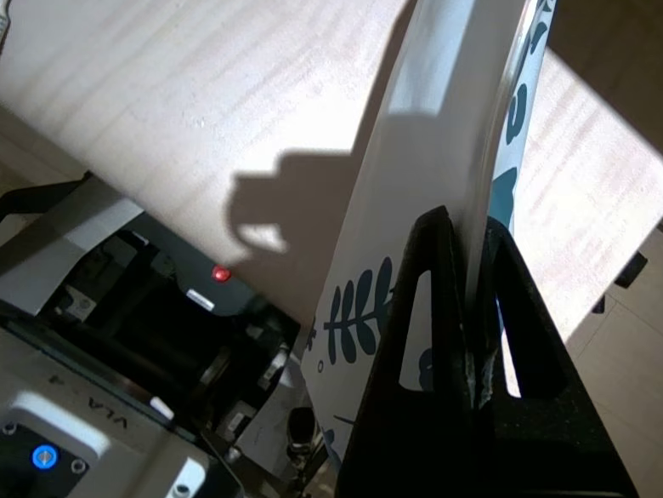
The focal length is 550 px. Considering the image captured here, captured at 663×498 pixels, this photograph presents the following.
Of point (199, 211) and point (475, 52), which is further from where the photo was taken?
point (199, 211)

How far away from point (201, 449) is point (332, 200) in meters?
0.208

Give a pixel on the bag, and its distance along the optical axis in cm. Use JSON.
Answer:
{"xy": [443, 107], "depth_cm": 13.6}

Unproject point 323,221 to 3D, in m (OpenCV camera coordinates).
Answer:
(-0.004, -0.016, 0.307)

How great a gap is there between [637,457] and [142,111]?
1221mm

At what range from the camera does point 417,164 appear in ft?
0.470

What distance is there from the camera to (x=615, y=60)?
0.290 m

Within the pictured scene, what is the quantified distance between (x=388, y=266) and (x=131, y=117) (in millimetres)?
209

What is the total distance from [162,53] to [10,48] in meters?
0.075

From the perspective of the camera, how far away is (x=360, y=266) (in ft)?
0.542

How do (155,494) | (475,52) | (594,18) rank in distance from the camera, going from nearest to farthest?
(475,52) < (594,18) < (155,494)

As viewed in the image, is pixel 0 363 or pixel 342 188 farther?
pixel 0 363

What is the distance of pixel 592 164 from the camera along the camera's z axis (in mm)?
297

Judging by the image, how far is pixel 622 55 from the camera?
289mm

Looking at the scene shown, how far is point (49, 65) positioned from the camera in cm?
30.3

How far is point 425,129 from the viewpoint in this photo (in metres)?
0.142

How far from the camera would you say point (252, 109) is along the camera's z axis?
301 mm

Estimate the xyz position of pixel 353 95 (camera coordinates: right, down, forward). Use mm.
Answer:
(12, -83, 298)
